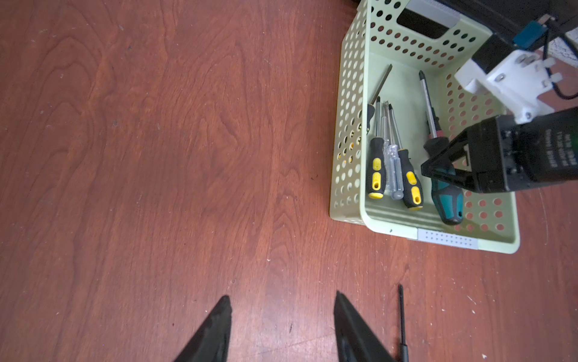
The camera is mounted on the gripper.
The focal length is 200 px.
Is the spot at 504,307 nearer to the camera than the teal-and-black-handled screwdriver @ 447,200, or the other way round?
teal-and-black-handled screwdriver @ 447,200
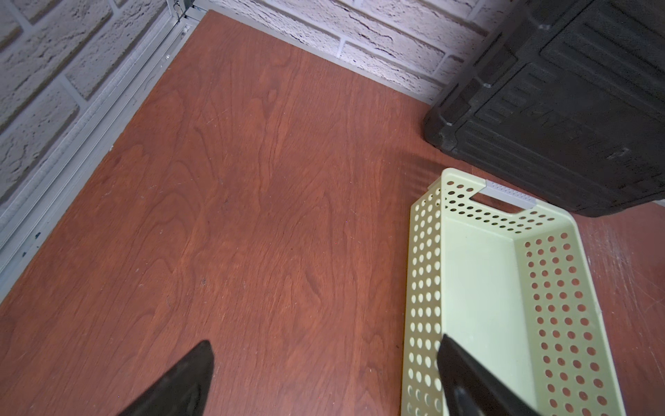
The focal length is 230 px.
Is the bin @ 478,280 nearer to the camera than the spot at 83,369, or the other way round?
spot at 83,369
